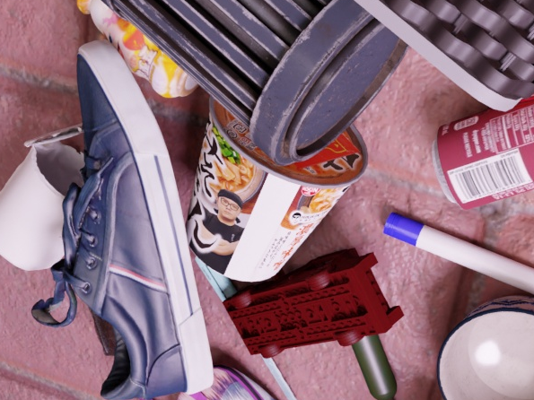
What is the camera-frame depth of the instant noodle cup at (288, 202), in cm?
63.3
